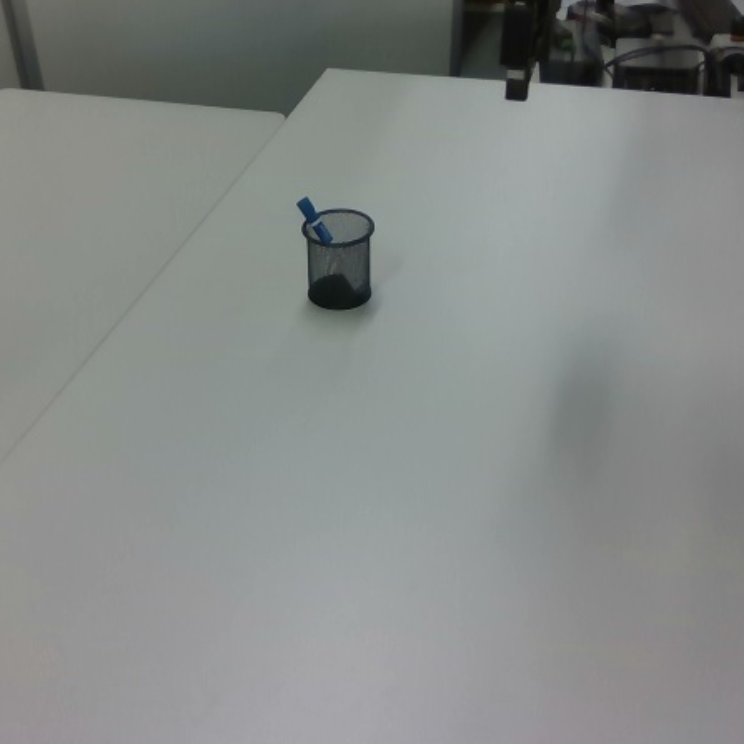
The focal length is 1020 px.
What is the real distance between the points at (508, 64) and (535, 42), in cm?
3.6
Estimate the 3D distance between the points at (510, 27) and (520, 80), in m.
0.06
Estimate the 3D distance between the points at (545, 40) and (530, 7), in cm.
13.4
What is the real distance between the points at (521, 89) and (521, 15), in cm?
8.0
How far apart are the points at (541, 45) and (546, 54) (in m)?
0.01
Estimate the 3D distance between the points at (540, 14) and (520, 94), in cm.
7.5
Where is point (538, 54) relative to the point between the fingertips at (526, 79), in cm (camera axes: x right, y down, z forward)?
1.8, -3.2, 2.4
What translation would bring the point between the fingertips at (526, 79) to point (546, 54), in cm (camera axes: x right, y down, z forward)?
2.6, -3.1, 2.0
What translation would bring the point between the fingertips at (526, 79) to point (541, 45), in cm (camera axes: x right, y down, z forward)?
2.0, -3.9, 1.7
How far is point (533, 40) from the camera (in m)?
0.97
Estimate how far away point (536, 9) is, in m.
0.96
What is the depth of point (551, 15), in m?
1.02
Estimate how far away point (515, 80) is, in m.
0.99
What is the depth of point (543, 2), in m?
0.97
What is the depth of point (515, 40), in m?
0.95
